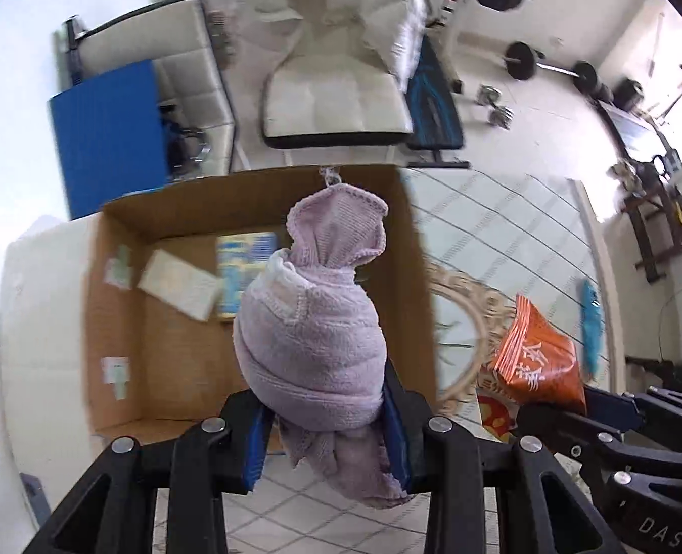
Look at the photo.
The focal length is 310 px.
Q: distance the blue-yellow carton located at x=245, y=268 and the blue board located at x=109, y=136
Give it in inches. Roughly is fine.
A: 23 inches
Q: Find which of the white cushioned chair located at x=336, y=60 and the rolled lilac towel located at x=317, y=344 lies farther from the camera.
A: the white cushioned chair
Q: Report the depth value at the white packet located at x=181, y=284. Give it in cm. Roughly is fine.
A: 33 centimetres
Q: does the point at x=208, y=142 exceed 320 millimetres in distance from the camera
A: yes
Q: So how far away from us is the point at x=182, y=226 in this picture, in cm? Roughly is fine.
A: 33 centimetres
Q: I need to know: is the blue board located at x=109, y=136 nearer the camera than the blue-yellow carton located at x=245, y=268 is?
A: no
